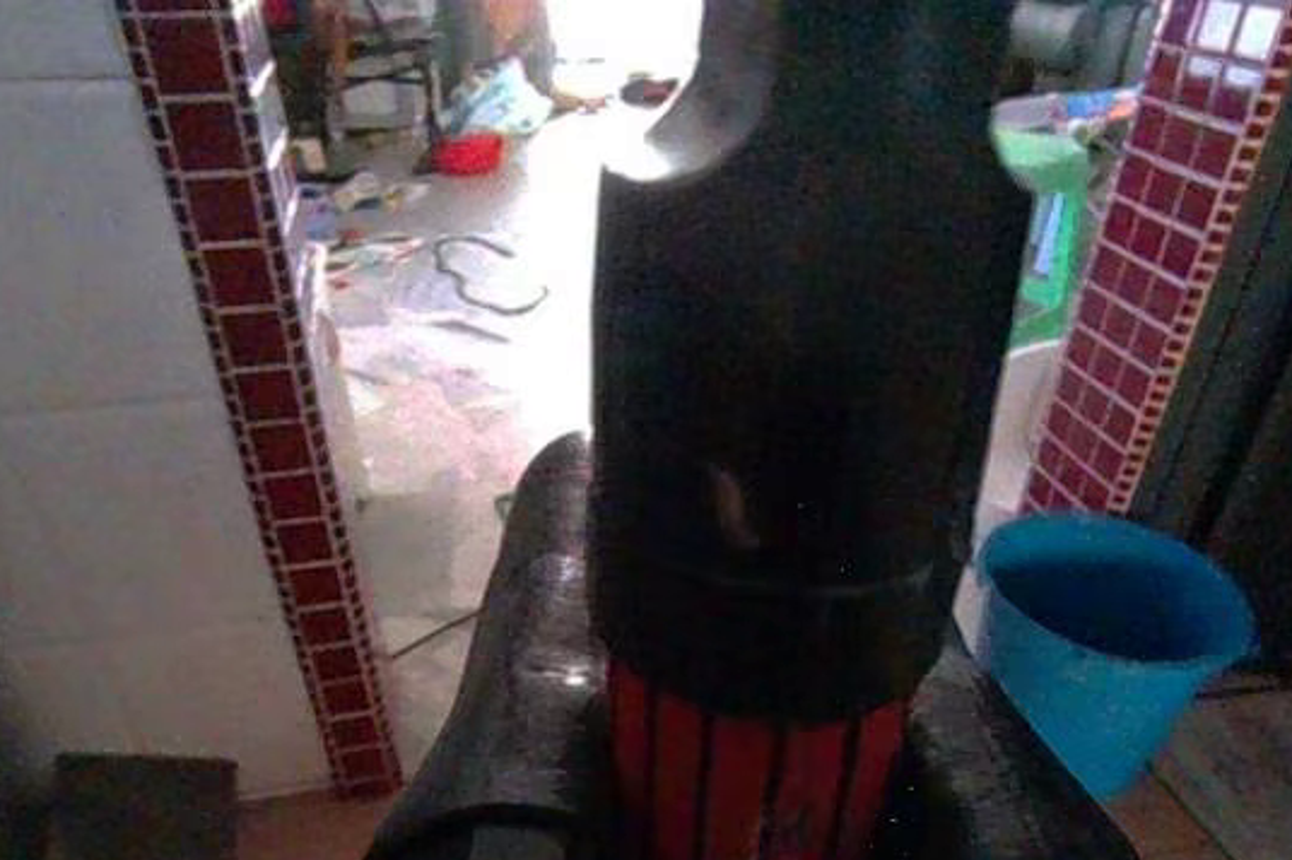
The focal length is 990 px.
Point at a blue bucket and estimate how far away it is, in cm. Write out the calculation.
Location: (1081, 668)
Edges: (1003, 528), (1182, 706)
Size in the image = √((1182 - 1003)² + (706 - 528)²) = 252 px
Real size ≈ 26.1 cm
Depth = focal length · real size / size in the image = 990 · 26.1 / 252 = 102.5 cm
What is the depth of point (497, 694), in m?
0.066
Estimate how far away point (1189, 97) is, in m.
0.974
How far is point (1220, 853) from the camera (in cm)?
102.9
